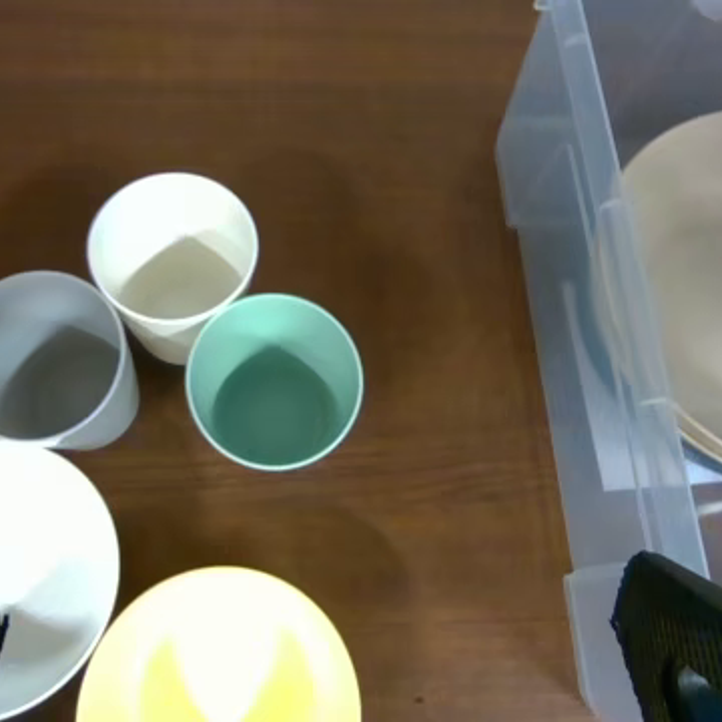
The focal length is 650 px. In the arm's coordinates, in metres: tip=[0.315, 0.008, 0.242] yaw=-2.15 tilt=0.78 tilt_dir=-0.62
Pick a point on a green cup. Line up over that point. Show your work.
Green cup: at (275, 364)
Where the gripper would land: (291, 585)
Offset right in the picture ≈ -0.010 m
Offset up in the picture ≈ 0.113 m
Picture right, in the arm's axes = (cos(yaw), sin(yaw)) = (cos(-2.15), sin(-2.15)) = (-0.547, -0.837)
Picture up, in the arm's axes = (-sin(yaw), cos(yaw)) = (0.837, -0.547)
Move = offset right × picture right + offset up × picture up = -0.010 × (-0.547, -0.837) + 0.113 × (0.837, -0.547) = (0.100, -0.053) m
Goal = tip + move = (0.315, 0.008) + (0.100, -0.053) = (0.415, -0.045) m
Length of the move = √(0.100² + (-0.053)²) = 0.113 m
Lined up to begin with (within 0.02 m)? 0.113 ≥ 0.02, so no
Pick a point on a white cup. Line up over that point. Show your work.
White cup: at (173, 247)
Where the gripper would land: (291, 585)
Offset right in the picture ≈ -0.067 m
Offset up in the picture ≈ 0.172 m
Picture right, in the arm's axes = (cos(yaw), sin(yaw)) = (cos(-2.15), sin(-2.15)) = (-0.547, -0.837)
Picture up, in the arm's axes = (-sin(yaw), cos(yaw)) = (0.837, -0.547)
Move = offset right × picture right + offset up × picture up = -0.067 × (-0.547, -0.837) + 0.172 × (0.837, -0.547) = (0.181, -0.038) m
Goal = tip + move = (0.315, 0.008) + (0.181, -0.038) = (0.496, -0.030) m
Length of the move = √(0.181² + (-0.038)²) = 0.185 m
Lined up to begin with (within 0.02 m)? 0.185 ≥ 0.02, so no
